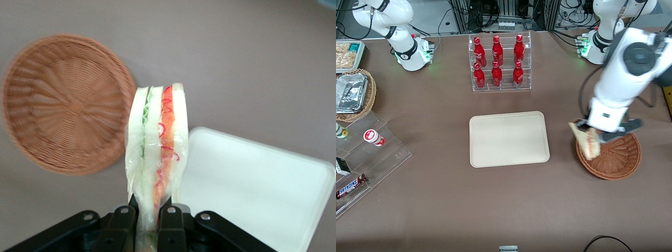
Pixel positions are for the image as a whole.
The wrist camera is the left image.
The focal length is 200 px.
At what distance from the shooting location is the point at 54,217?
1.686ft

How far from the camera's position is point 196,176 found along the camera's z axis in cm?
49.8

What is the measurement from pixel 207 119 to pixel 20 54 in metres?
0.42

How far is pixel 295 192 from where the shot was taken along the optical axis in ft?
1.66

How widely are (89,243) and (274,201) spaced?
0.52 meters

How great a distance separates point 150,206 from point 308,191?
53.3 cm

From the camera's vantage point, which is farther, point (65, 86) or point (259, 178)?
point (259, 178)

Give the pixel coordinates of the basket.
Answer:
[66,105]

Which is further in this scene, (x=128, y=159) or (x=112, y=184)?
(x=112, y=184)

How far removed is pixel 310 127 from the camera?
19.13 inches

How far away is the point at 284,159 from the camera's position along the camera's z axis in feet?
1.62

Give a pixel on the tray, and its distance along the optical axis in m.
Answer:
(252, 183), 0.502 m

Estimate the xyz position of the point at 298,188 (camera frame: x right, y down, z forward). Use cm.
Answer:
(32.2, 15.0, 50.4)

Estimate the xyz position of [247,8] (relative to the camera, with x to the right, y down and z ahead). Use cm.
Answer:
(17.5, -26.7, 45.0)

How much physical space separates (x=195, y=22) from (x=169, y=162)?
41.1cm

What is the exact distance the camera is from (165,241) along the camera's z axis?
0.09 m

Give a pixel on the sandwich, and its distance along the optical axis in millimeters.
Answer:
(157, 142), 149 millimeters

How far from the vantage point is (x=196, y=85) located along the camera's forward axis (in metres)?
0.47

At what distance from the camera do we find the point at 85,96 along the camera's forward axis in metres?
0.46

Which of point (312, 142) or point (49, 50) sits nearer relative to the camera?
point (49, 50)
